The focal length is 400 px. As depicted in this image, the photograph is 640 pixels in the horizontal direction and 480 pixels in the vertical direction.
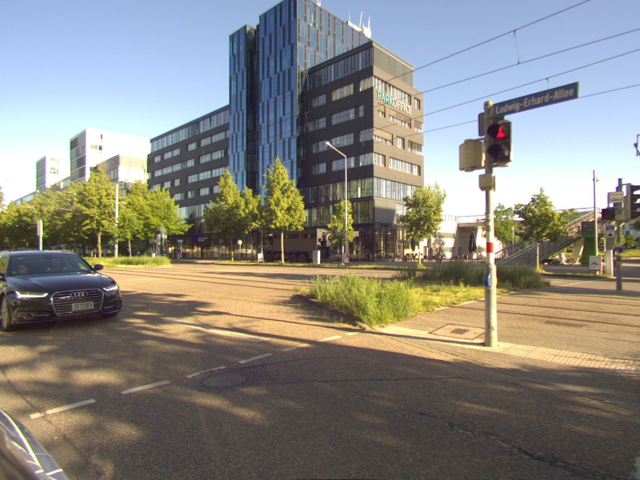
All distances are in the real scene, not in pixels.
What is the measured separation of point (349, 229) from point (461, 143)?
1248 inches

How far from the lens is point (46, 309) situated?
814cm

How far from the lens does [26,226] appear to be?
248 ft

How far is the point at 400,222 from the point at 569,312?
78.7 feet

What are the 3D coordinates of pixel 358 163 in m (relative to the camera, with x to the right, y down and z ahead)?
(5.25, -9.96, 53.44)

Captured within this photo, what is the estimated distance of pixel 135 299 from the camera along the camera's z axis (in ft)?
40.5

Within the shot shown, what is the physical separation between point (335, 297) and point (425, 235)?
2340 cm

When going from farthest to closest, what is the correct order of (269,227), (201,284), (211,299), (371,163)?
(371,163) → (269,227) → (201,284) → (211,299)

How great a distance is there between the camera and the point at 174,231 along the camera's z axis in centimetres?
6306

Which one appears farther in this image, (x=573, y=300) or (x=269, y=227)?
(x=269, y=227)

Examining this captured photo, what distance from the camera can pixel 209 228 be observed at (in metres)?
49.4

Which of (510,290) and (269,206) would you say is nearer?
(510,290)

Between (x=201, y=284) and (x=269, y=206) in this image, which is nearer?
(x=201, y=284)

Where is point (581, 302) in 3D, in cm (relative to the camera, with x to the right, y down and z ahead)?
(664, 154, 981)

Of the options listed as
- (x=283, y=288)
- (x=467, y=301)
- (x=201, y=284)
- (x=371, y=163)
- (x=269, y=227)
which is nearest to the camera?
(x=467, y=301)

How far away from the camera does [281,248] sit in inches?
1728

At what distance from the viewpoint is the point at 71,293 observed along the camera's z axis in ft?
27.7

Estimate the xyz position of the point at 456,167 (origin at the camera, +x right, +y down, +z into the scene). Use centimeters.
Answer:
(205, -106, 590)

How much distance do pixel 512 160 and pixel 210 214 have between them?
48320 mm

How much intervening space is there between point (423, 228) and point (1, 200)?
1664 inches

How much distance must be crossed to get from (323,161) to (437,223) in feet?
99.8

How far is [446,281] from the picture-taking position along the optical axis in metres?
14.7

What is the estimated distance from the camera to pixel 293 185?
4270 cm
